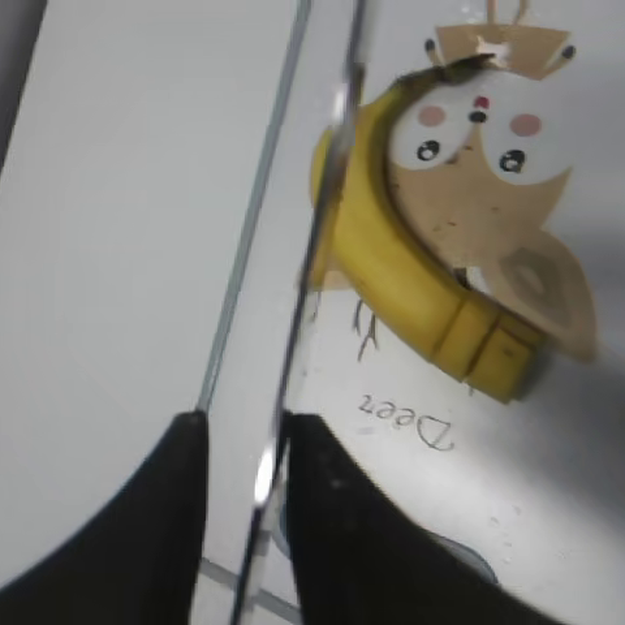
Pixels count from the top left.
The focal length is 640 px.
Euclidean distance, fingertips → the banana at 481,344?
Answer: That's about 0.176 m.
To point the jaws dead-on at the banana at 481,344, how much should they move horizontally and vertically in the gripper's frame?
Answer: Shift 0.098 m right and 0.041 m down.
